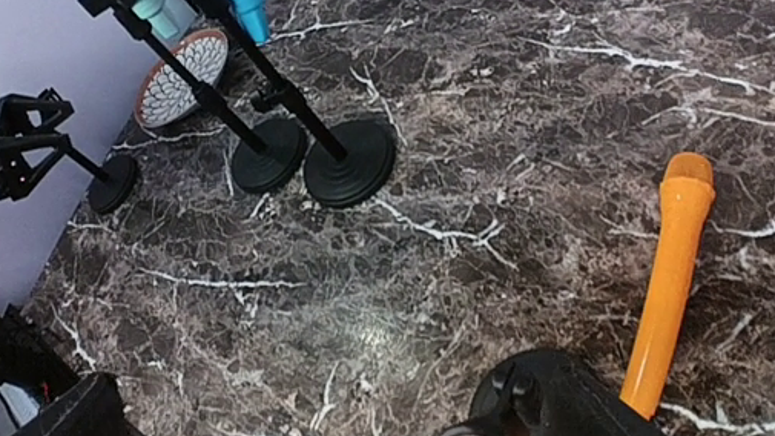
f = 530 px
Q: In the camera image, which side of the orange microphone is the hand on: right or left?
A: left
Q: Will the fingertips stop short of the orange microphone if the gripper is pushed forward 9.7 centimetres?
A: yes
